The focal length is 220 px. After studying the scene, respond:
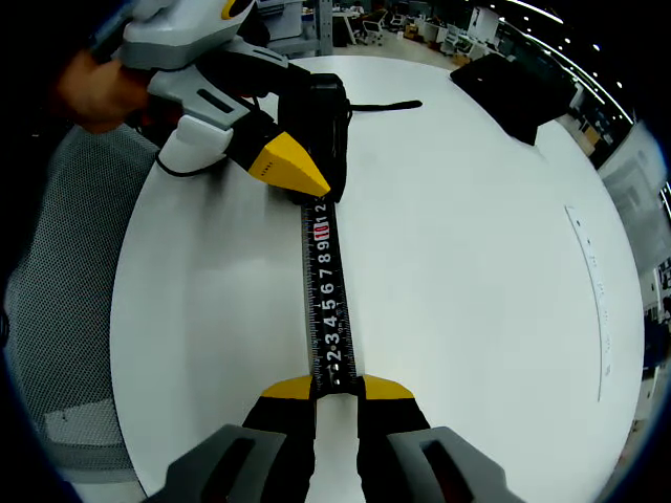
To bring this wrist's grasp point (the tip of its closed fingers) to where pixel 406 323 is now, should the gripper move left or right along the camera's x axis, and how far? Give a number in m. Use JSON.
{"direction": "right", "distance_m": 0.041}

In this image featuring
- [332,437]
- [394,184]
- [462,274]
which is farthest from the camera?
[394,184]

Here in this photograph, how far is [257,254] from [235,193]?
0.070 metres

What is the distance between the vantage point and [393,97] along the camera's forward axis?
231 mm

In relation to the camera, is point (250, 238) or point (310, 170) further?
point (250, 238)

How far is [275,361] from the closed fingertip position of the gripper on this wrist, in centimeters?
4.5

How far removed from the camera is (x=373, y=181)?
0.580 ft

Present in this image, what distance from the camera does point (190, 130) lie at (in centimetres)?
8.8

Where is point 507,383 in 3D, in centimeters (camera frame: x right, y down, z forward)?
(13.7, 9.6, 12.1)

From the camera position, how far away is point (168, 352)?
0.420 ft

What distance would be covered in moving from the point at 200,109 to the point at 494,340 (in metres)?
0.250

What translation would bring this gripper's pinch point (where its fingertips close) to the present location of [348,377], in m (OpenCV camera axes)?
(0.002, -0.001, -0.018)

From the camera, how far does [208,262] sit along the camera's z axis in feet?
0.505

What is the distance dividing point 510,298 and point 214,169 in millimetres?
307

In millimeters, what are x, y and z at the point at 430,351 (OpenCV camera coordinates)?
(62, 59, 133)

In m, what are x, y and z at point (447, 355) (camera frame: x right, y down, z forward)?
(0.075, 0.063, 0.131)

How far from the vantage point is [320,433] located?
0.375 feet

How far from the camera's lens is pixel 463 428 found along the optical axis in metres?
0.111

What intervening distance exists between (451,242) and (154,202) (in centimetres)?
30.1

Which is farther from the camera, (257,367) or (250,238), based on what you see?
(250,238)

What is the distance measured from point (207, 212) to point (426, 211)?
0.190m

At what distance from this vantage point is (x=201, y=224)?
16.7 cm

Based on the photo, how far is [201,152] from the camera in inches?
8.25

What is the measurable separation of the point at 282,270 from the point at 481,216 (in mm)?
176

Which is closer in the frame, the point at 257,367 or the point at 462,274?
the point at 257,367

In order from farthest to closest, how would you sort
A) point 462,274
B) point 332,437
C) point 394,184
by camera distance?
point 394,184
point 462,274
point 332,437

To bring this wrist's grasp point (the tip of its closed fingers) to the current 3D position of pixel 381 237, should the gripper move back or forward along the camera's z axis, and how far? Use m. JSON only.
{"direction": "forward", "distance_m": 0.034}
